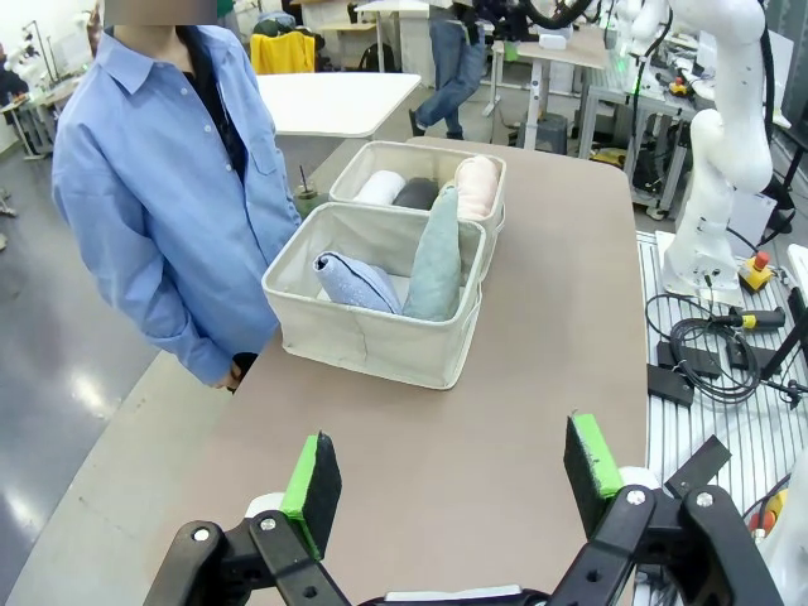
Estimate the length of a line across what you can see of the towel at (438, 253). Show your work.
Real size ~ 6.4 cm
Opposite edges: (417, 249), (460, 259)
Size in pixels = sqrt((460 - 417)**2 + (259 - 249)**2) = 44 px
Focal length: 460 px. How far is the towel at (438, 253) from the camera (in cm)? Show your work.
Depth = focal length * real size / size in pixels = 460 * 6.4 / 44 = 66.9 cm
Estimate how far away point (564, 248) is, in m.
0.848
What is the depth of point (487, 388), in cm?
64.1
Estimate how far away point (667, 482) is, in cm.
64.2
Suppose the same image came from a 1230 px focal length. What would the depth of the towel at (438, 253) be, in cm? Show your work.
Depth = focal length * real size / size in pixels = 1230 * 6.4 / 44 = 178.9 cm
